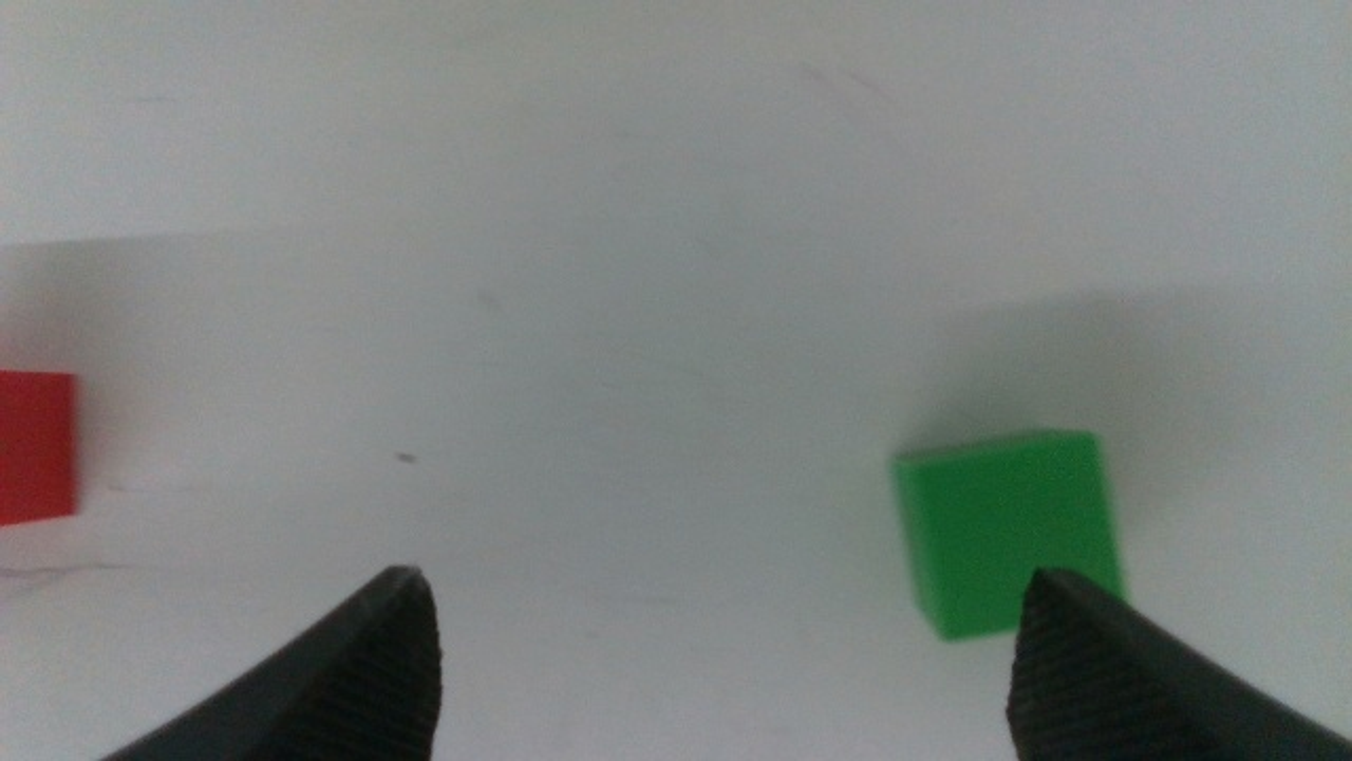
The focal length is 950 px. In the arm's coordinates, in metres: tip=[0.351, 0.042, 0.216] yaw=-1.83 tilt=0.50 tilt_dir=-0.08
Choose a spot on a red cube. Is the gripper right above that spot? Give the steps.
Red cube: pixel (34, 392)
Spot straight below the gripper: (752, 568)
Error right in the picture ≈ -0.239 m
Error up in the picture ≈ 0.058 m
Picture right, in the arm's axes = (cos(yaw), sin(yaw)) = (cos(-1.83), sin(-1.83)) = (-0.256, -0.967)
Picture up, in the arm's axes = (-sin(yaw), cos(yaw)) = (0.967, -0.256)
Move = error right · picture right + error up · picture up = -0.239 · (-0.256, -0.967) + 0.058 · (0.967, -0.256) = (0.117, 0.216) m
Target = tip + move = (0.351, 0.042) + (0.117, 0.216) = (0.468, 0.258) m
Length of the move = √(0.117² + 0.216²) = 0.246 m
Lined up (within 0.02 m)? 0.246 ≥ 0.02, so no
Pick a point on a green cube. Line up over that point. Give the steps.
Green cube: pixel (1006, 516)
Spot straight below the gripper: (752, 568)
Error right in the picture ≈ 0.069 m
Error up in the picture ≈ 0.017 m
Picture right, in the arm's axes = (cos(yaw), sin(yaw)) = (cos(-1.83), sin(-1.83)) = (-0.256, -0.967)
Picture up, in the arm's axes = (-sin(yaw), cos(yaw)) = (0.967, -0.256)
Move = error right · picture right + error up · picture up = 0.069 · (-0.256, -0.967) + 0.017 · (0.967, -0.256) = (-0.001, -0.071) m
Target = tip + move = (0.351, 0.042) + (-0.001, -0.071) = (0.350, -0.029) m
Length of the move = √((-0.001)² + (-0.071)²) = 0.071 m
Lined up to begin with (within 0.02 m)? 0.071 ≥ 0.02, so no
